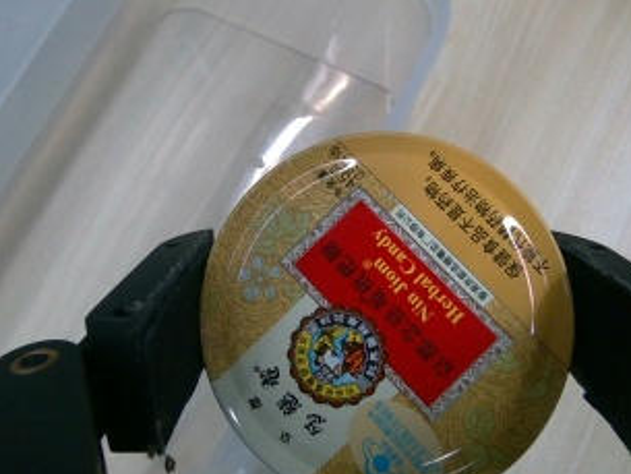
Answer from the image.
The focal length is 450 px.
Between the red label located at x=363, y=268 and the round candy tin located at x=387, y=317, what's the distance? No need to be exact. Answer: approx 1 centimetre
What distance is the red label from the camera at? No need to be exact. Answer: Approximately 8 centimetres.
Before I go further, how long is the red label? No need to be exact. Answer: Probably 3 centimetres.
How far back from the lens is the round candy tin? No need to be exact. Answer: About 8 centimetres.
